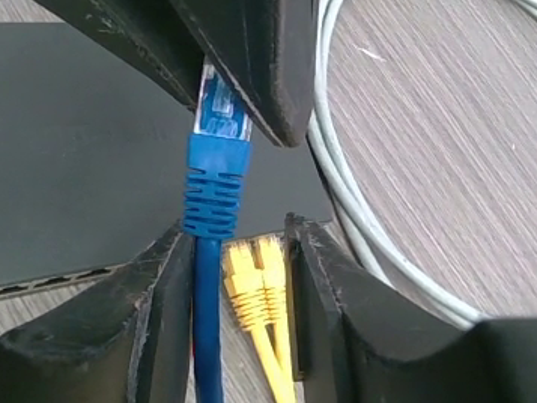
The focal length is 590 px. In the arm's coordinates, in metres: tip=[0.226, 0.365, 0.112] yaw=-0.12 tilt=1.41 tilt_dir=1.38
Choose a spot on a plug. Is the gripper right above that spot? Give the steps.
Plug: at (221, 127)
Spot straight below the gripper: (142, 322)
Error right in the image ≈ -0.017 m, ignoring height (the point only appears right of the landing spot because of the viewpoint)
Error up in the image ≈ 0.013 m
Image right, in the arm's axes = (cos(yaw), sin(yaw)) = (cos(-0.12), sin(-0.12)) = (0.993, -0.120)
Image up, in the arm's axes = (-sin(yaw), cos(yaw)) = (0.120, 0.993)
Move = error right * image right + error up * image up = -0.017 * (0.993, -0.120) + 0.013 * (0.120, 0.993) = (-0.015, 0.015) m
Goal = tip + move = (0.226, 0.365) + (-0.015, 0.015) = (0.211, 0.380) m
Length of the move = sqrt((-0.015)^2 + 0.015^2) = 0.021 m
Lined up (within 0.02 m)? 0.021 >= 0.02, so no
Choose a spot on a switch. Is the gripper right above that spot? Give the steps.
Switch: at (41, 151)
Spot straight below the gripper: (142, 322)
Error right in the image ≈ -0.049 m
Error up in the image ≈ 0.047 m
Image right, in the arm's axes = (cos(yaw), sin(yaw)) = (cos(-0.12), sin(-0.12)) = (0.993, -0.120)
Image up, in the arm's axes = (-sin(yaw), cos(yaw)) = (0.120, 0.993)
Move = error right * image right + error up * image up = -0.049 * (0.993, -0.120) + 0.047 * (0.120, 0.993) = (-0.043, 0.053) m
Goal = tip + move = (0.226, 0.365) + (-0.043, 0.053) = (0.183, 0.418) m
Length of the move = sqrt((-0.043)^2 + 0.053^2) = 0.068 m
Lined up (within 0.02 m)? 0.068 >= 0.02, so no
